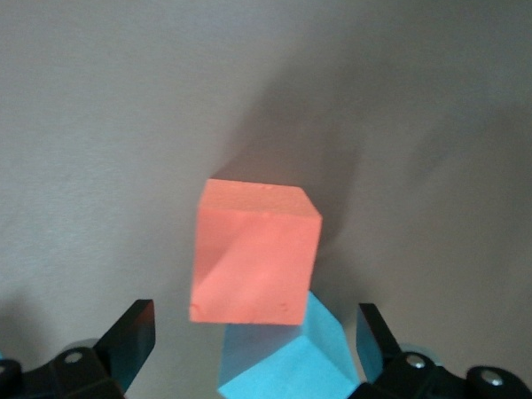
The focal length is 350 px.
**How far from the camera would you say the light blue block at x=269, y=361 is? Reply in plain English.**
18.6 cm, roughly.

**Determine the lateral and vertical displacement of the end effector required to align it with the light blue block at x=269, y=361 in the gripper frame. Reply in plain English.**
To center the light blue block at x=269, y=361 on the tool axis, the gripper moves 0.6 cm to the right and 3.3 cm down.

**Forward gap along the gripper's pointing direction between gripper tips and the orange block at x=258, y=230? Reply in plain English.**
0.6 cm or so.

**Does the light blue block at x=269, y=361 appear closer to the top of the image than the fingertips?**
No.

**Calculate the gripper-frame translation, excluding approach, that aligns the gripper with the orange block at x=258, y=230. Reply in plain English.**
0.1 cm to the right and 4.3 cm up to line up with the orange block at x=258, y=230.

